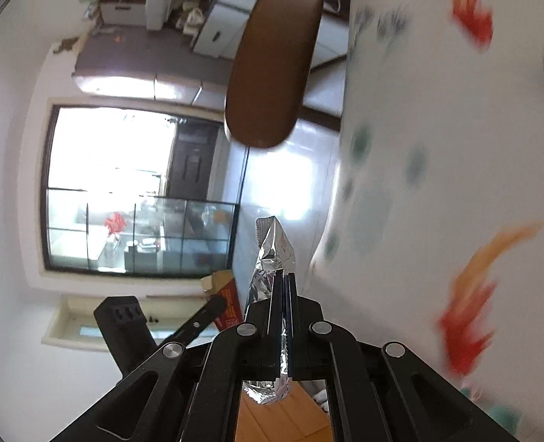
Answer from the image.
pixel (448, 72) further than 0.3m from cam
Nope.
From where this photo was taken, how far away is pixel (187, 220)?
In camera coordinates, pixel (187, 220) has a depth of 2.46m.
Quick one: depth of pixel (370, 256)?
The estimated depth of pixel (370, 256) from the camera is 0.20m.
From where this photo was taken, how far away is pixel (345, 300)?
The range from the camera to pixel (345, 300) is 0.22m.
